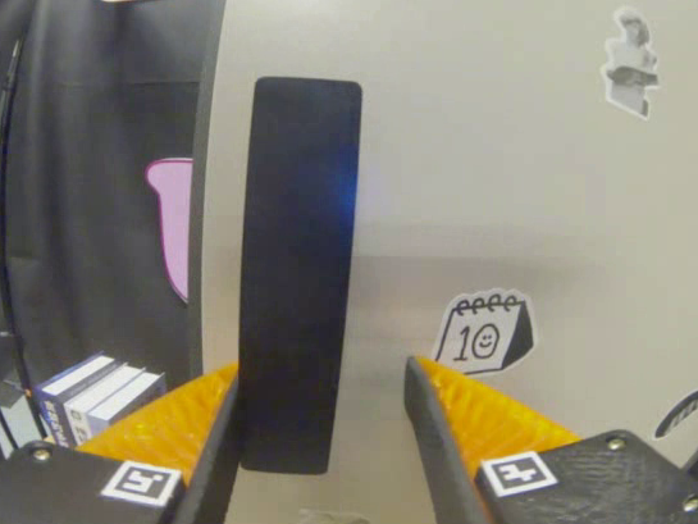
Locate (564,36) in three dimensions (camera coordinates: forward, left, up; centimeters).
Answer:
(13.8, -9.5, 10.6)

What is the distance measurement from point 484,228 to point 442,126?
4.6 centimetres

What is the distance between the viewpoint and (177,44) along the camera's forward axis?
1.849 feet

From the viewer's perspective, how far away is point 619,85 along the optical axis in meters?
0.14

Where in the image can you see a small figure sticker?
(632, 60)

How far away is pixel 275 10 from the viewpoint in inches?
4.91

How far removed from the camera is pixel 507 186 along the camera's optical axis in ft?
0.49

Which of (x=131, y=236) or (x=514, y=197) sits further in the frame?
(x=131, y=236)

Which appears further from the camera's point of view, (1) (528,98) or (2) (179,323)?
(2) (179,323)

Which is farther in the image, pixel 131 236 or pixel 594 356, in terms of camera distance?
pixel 131 236

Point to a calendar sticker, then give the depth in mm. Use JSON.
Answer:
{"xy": [482, 332], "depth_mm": 159}

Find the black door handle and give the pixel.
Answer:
(301,260)

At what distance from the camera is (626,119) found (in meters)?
0.15

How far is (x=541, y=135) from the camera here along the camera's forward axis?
14.6 centimetres

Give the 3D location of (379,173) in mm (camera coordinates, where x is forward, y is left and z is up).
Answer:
(142, -11, 35)

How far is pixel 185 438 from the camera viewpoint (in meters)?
0.10

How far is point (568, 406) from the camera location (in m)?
0.17

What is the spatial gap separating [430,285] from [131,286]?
626mm

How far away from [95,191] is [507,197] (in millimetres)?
671

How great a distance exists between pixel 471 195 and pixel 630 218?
8.4cm

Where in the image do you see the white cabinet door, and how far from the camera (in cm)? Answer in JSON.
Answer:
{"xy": [525, 173], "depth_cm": 14.8}
